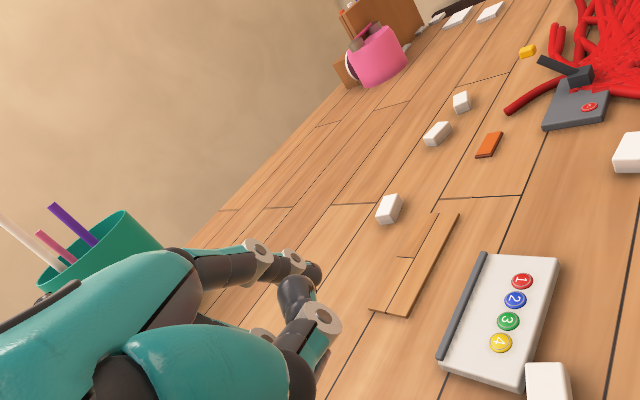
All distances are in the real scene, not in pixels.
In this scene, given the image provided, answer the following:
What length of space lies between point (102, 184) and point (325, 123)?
3.790 feet

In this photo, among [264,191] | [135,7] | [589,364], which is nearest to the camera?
[589,364]

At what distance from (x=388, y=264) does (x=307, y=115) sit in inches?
84.04

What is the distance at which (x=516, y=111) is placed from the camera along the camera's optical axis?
2.140 feet

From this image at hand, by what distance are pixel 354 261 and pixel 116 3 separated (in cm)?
189.5

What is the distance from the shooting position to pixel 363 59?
3.806ft

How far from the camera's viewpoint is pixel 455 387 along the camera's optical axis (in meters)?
0.357

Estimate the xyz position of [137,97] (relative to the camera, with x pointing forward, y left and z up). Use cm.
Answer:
(187.8, 87.3, 49.1)

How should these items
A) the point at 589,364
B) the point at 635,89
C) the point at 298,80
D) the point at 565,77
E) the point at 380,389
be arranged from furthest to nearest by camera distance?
the point at 298,80 → the point at 565,77 → the point at 635,89 → the point at 380,389 → the point at 589,364

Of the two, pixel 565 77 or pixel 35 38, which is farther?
pixel 35 38

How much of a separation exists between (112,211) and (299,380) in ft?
6.417

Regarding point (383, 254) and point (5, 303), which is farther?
point (5, 303)

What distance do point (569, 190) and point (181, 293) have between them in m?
0.501

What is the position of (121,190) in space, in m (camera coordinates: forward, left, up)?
(1.814, 0.917, 0.044)

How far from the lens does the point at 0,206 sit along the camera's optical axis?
5.012 ft

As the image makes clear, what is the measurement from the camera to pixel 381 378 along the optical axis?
40.7 centimetres

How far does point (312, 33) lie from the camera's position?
103.42 inches

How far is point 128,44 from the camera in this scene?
6.110ft

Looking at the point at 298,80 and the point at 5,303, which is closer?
the point at 5,303

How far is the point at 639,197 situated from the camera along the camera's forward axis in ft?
1.314

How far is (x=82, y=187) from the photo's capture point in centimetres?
171.2

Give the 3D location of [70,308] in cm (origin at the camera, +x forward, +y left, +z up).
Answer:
(5.6, 3.6, -1.6)

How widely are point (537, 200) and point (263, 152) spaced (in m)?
1.970
